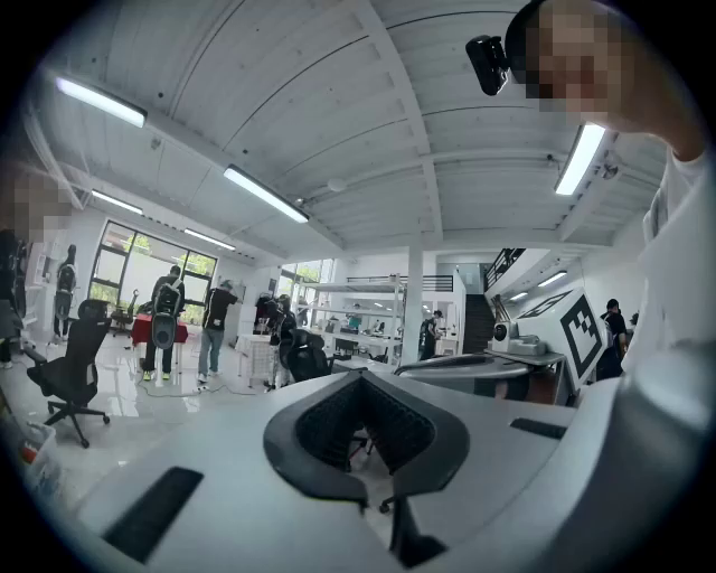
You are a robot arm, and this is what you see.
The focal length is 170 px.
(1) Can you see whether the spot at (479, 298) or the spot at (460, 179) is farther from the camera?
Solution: The spot at (479, 298), I'd say.
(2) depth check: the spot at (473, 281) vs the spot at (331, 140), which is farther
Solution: The spot at (473, 281) is the farther one.
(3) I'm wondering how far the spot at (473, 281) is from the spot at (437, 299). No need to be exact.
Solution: Close to 2.2 metres.
